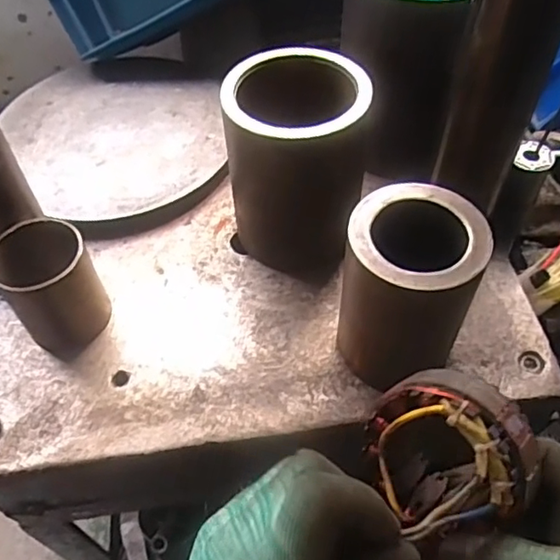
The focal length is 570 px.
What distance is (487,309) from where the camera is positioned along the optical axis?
47.7cm

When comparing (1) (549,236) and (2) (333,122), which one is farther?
(1) (549,236)

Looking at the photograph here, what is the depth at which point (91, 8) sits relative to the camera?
2.037 ft

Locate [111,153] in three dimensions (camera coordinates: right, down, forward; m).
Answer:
(-0.173, -0.130, 0.582)

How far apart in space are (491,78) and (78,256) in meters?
0.324

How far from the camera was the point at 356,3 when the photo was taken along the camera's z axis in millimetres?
487

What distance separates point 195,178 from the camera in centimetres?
55.7

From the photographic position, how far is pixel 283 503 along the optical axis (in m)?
0.236

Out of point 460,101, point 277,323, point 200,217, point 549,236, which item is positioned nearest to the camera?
point 460,101

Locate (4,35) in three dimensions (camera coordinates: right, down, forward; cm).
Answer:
(-44.3, -39.4, 91.5)

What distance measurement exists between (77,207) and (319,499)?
0.405 m

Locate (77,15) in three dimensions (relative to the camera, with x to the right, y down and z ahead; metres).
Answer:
(-0.223, -0.292, 0.628)

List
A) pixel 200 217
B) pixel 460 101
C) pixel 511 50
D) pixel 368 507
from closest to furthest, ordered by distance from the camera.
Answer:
pixel 368 507 < pixel 511 50 < pixel 460 101 < pixel 200 217

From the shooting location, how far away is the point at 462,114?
436mm

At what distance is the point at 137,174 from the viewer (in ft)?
1.839

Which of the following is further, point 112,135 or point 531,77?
point 112,135

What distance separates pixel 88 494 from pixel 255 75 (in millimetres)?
368

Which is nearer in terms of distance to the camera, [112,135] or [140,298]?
[140,298]

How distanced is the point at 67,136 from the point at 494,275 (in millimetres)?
450

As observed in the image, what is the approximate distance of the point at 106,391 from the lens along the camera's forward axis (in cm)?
44.3

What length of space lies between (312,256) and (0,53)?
746mm

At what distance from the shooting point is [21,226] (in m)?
0.438

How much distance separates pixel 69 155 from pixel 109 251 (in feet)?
0.426
